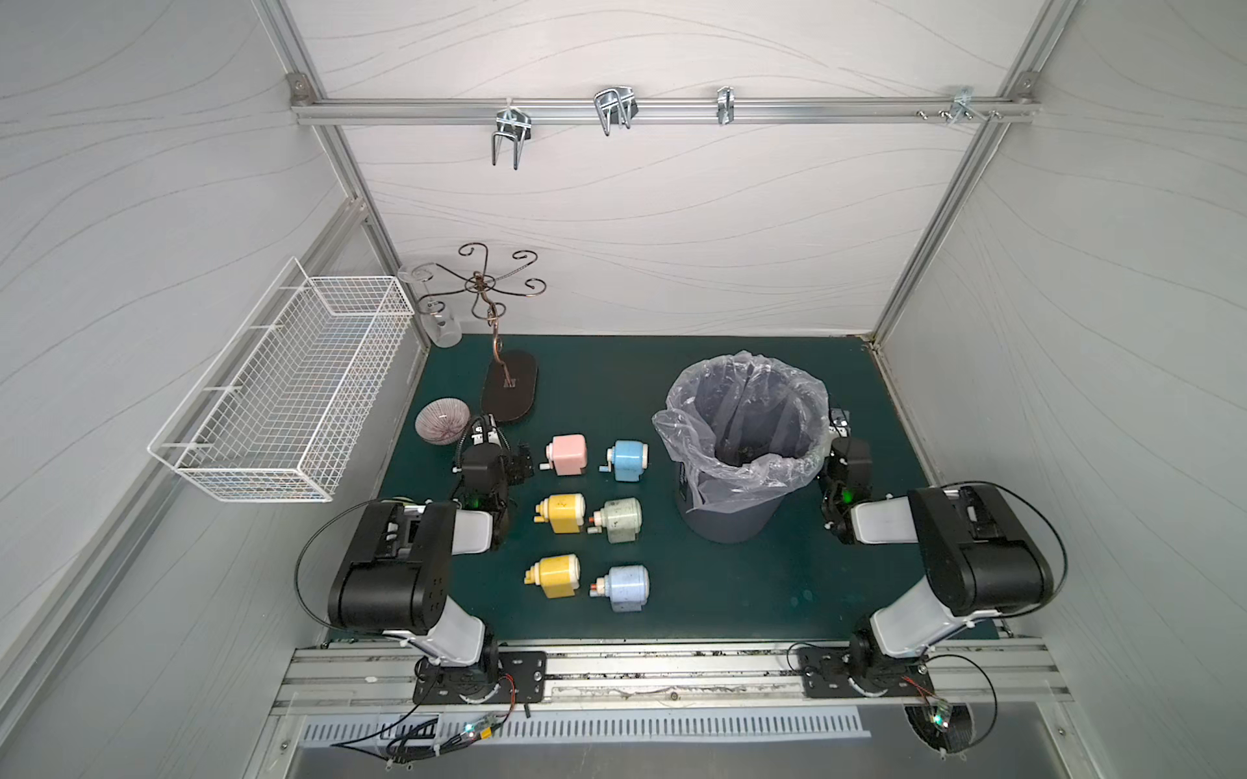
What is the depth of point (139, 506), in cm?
51.5
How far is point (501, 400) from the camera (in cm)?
108.6
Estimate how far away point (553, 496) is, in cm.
86.7
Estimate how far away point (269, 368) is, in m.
0.688
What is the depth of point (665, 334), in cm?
129.4
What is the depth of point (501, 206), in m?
0.990
